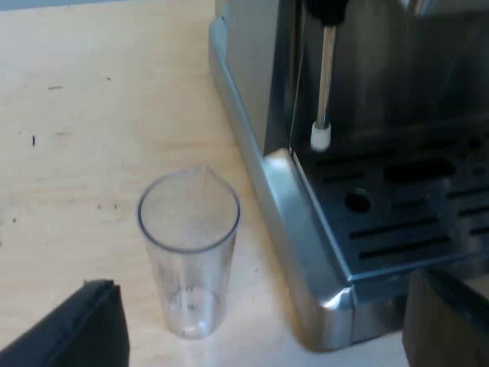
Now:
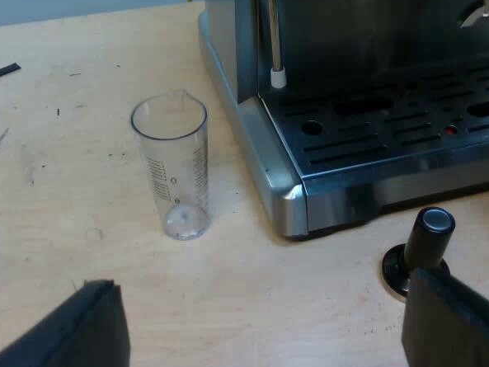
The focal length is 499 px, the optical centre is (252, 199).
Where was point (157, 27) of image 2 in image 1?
[156, 27]
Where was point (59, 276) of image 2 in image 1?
out of view
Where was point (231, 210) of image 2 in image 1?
[249, 295]
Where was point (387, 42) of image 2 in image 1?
[452, 91]
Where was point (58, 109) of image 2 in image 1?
[33, 136]
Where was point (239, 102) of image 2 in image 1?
[265, 155]
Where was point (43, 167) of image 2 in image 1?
[14, 220]
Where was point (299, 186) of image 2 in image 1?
[347, 292]
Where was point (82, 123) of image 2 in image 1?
[64, 158]
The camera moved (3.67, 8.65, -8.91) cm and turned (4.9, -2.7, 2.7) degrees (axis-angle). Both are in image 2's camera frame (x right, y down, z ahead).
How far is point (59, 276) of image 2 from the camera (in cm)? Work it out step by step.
Match in image 1: out of view, so can't triangulate
Depth by eye ≈ 38.8 cm
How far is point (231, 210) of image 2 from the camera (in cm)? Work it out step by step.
Match in image 1: (249, 295)
Lens distortion: small
Corrected for the turn = (249, 295) rotated by (-4.9, 2.7, -2.7) degrees = (278, 340)
Shift in y = 340 − 210 = 130 px
Pixels from centre = 340 − 199 = 141 px
Depth = (focal length × move down − pixels from centre × move ahead) / shift = (499 × 8.65 − 141 × (-8.91)) / 130 = (4316.35 − (-1256.31)) / 130 = 5572.66 / 130 = 42.9 cm
